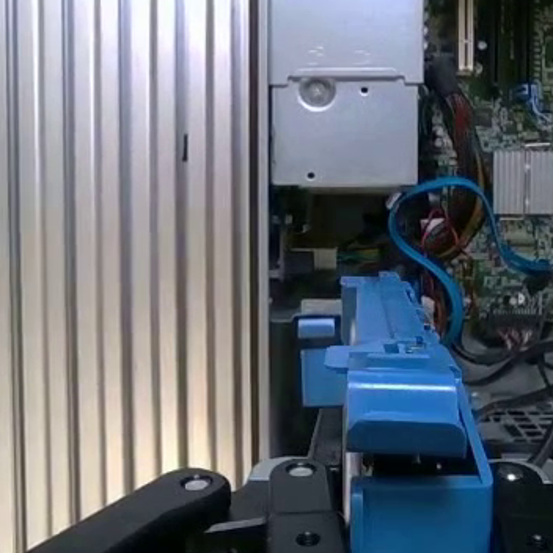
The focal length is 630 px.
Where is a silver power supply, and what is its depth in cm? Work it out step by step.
Location: (344, 44)
Edges: (271, 21), (421, 21)
Span in pixels = 421 − 271 = 150 px
True span ≈ 6.4 cm
Distance = focal length × true span ÷ span in pixels = 630 × 6.4 ÷ 150 = 26.9 cm
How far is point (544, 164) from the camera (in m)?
0.402
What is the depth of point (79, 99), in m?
0.422
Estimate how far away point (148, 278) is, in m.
0.428
